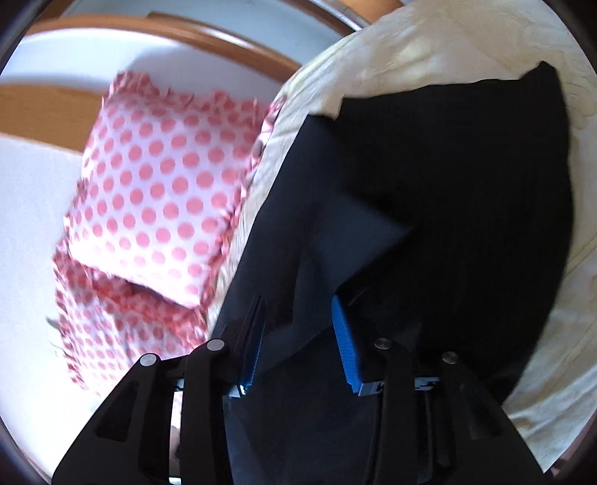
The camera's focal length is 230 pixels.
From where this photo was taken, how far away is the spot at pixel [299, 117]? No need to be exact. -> Approximately 10 inches
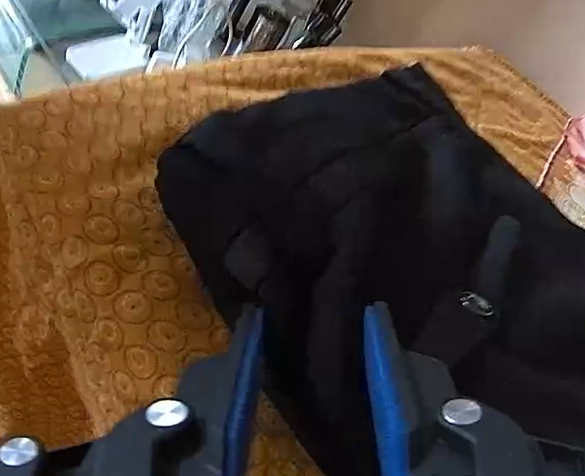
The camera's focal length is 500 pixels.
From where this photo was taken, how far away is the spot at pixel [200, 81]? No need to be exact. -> Approximately 8 inches
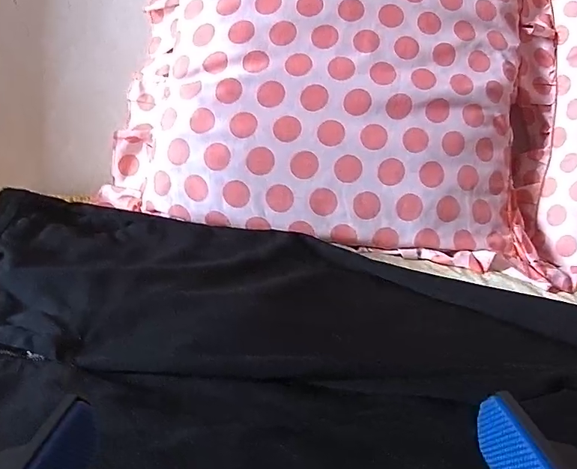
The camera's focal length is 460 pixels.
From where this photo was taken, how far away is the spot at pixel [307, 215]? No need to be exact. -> Approximately 18 inches
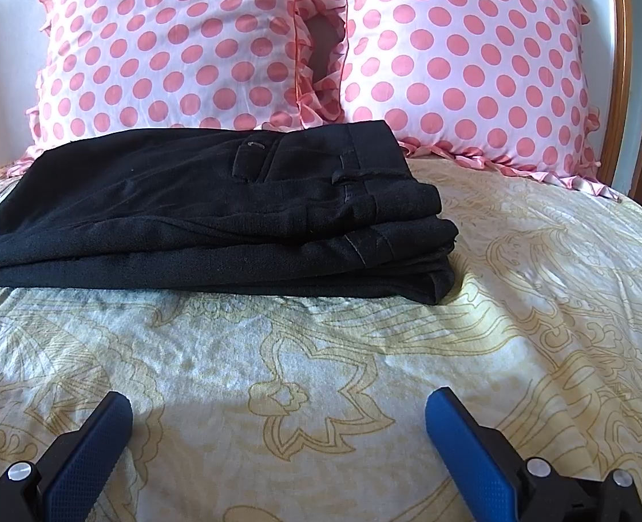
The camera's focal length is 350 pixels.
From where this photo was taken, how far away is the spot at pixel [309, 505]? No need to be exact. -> Approximately 3 inches
